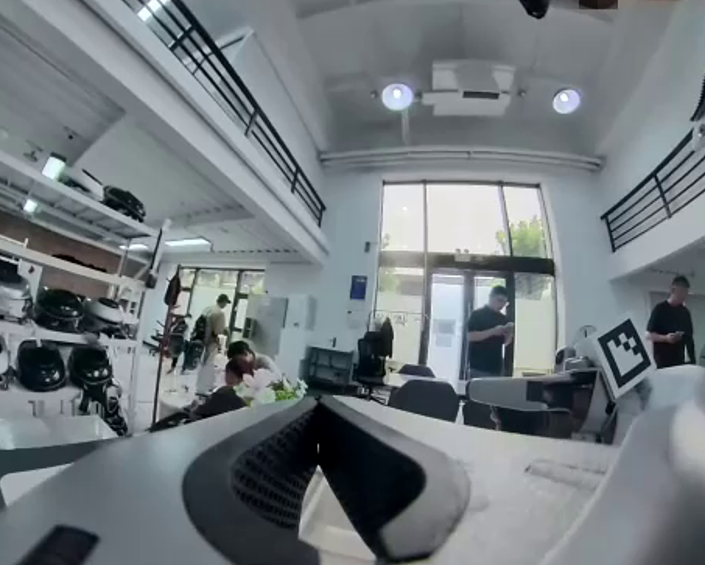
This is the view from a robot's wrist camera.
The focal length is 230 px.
viewer distance to the spot at [167, 117] (cm) = 122
estimated depth of the spot at [433, 400] (cm) = 140
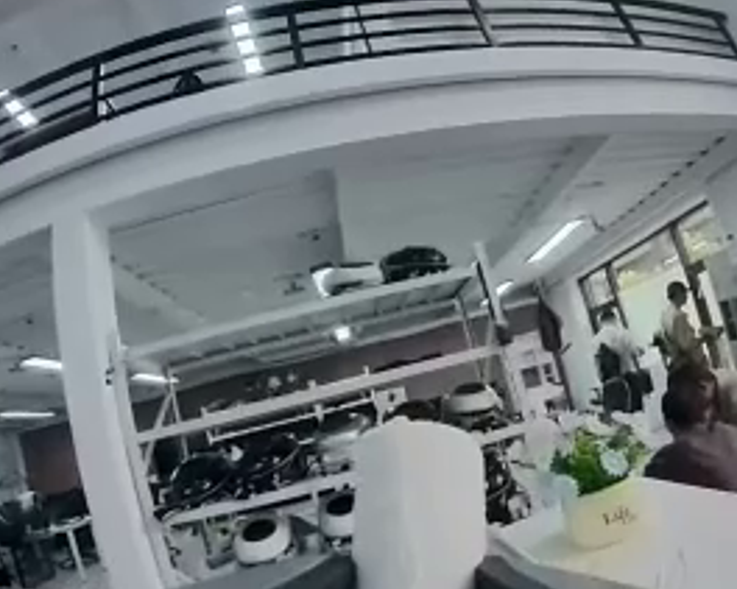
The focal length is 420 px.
viewer distance to the spot at [587, 448] (cm) = 47
estimated depth of the spot at [609, 135] (cm) = 269
